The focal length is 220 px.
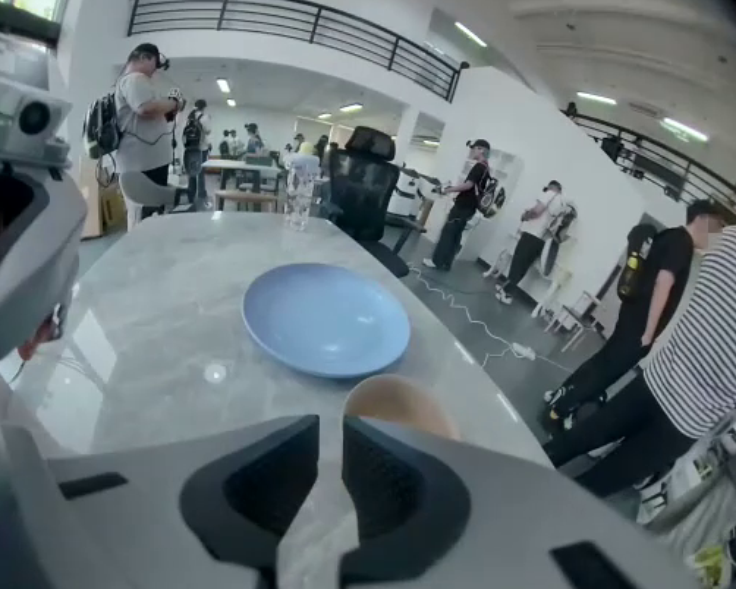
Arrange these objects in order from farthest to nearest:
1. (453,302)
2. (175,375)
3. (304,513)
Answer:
(453,302)
(175,375)
(304,513)

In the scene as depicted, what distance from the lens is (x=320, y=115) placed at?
4240 mm

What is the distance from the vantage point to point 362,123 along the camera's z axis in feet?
14.891

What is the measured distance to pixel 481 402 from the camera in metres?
0.291

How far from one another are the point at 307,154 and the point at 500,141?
4.147 meters

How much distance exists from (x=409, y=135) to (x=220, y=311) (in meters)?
4.993

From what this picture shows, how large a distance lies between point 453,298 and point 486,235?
2003 mm

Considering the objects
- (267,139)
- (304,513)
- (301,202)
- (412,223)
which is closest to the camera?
(304,513)

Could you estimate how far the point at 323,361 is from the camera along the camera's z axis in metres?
0.267

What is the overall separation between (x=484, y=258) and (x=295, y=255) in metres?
3.950

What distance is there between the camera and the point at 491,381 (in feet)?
1.086

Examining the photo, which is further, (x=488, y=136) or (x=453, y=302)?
(x=488, y=136)

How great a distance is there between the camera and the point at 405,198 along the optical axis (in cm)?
388.9

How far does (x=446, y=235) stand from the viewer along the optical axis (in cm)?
288.0

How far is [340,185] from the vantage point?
129.3 centimetres

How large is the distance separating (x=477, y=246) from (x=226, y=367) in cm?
418.8

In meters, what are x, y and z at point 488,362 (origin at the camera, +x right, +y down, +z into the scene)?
(0.955, 0.515, 1.622)

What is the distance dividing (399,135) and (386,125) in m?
0.902

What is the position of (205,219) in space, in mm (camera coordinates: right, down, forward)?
(-459, -228, 526)

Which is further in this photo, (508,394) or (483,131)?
(483,131)

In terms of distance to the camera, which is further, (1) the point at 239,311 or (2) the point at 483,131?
(2) the point at 483,131

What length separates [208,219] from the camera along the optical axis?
52.8 cm

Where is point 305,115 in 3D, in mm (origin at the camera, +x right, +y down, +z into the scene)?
(-1249, -4071, 4141)
